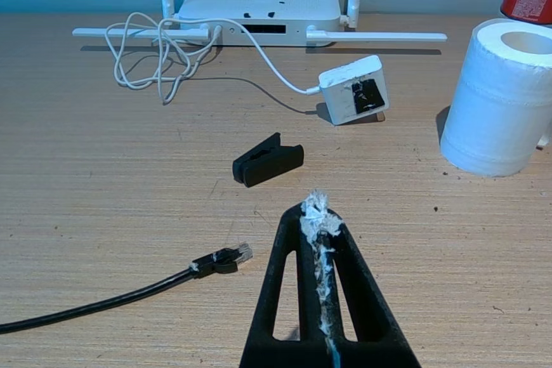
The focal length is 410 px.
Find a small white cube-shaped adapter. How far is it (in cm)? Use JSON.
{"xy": [351, 83], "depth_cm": 38.5}
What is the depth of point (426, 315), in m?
0.268
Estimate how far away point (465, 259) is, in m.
0.300
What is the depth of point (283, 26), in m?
0.522
